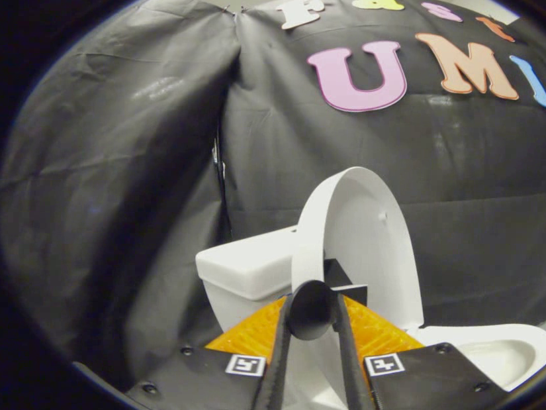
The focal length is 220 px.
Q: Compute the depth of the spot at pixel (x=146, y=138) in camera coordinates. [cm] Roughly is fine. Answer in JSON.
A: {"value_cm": 49}
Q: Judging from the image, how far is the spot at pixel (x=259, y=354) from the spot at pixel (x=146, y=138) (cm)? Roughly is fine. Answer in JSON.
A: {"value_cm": 61}
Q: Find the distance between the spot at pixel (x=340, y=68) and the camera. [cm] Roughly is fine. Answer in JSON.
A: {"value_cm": 54}
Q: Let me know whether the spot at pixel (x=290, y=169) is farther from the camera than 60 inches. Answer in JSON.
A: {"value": false}
